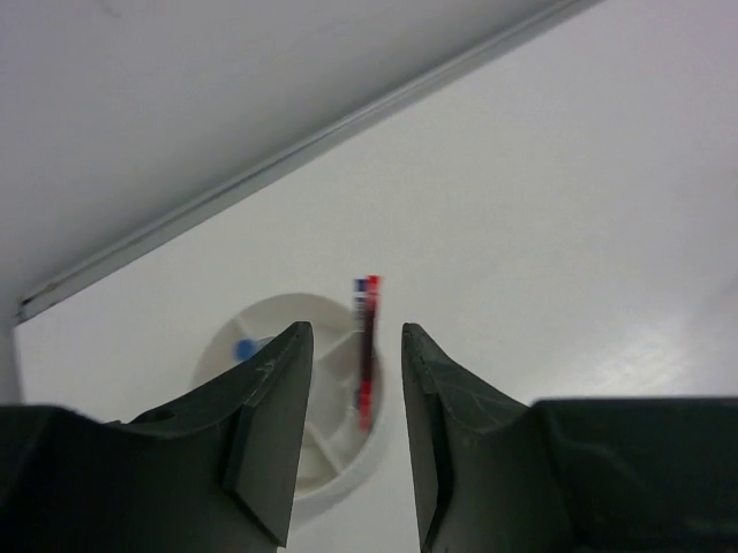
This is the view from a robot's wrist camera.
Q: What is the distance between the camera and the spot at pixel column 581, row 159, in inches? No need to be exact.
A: roughly 18 inches
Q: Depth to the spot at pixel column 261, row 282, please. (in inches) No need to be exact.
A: roughly 18 inches
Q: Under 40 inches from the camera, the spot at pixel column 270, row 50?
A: yes
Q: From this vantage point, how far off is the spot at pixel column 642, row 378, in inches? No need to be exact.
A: roughly 14 inches
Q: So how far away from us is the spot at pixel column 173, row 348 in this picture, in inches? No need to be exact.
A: roughly 18 inches
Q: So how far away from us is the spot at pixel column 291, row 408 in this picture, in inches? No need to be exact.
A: roughly 4 inches
